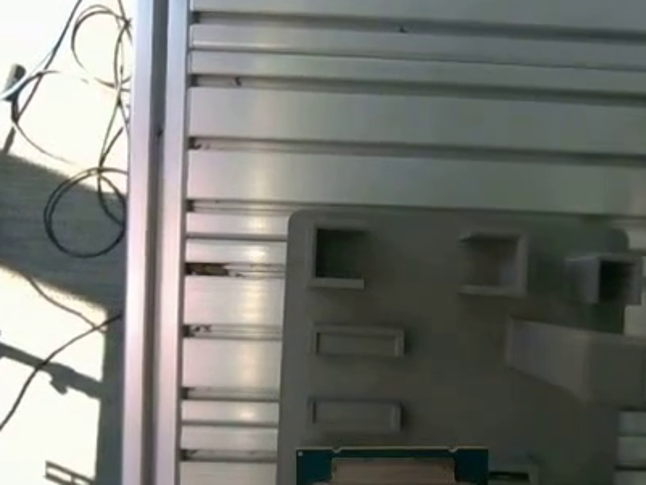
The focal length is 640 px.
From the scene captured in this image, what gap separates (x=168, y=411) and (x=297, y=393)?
8.4 centimetres

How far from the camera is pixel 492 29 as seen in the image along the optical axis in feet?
1.36

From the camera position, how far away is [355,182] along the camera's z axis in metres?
0.41

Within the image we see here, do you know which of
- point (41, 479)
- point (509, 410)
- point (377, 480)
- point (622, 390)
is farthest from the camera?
point (41, 479)

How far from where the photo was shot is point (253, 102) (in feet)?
1.36

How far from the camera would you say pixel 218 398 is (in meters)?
0.41

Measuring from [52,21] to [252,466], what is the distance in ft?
3.77

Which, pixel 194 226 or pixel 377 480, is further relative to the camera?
pixel 194 226

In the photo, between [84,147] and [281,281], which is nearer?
[281,281]

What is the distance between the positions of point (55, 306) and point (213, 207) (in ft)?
3.14

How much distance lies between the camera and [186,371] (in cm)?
40.5

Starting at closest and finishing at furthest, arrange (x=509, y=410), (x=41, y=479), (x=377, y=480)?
(x=377, y=480) < (x=509, y=410) < (x=41, y=479)

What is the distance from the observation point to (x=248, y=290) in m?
0.41

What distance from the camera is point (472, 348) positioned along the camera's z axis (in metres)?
0.40

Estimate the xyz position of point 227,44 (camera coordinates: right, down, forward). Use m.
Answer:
(-0.060, -0.125, 0.416)

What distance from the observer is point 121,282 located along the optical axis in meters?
1.25

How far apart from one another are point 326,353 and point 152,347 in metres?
0.11

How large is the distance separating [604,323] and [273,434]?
0.23 meters

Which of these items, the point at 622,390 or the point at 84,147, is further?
the point at 84,147

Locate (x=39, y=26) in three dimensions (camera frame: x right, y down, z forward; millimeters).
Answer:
(-545, -414, 1279)

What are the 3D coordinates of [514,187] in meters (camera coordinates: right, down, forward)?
(0.124, -0.035, 0.408)

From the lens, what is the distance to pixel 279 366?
40.4cm

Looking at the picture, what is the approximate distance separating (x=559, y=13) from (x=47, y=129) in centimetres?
109.7
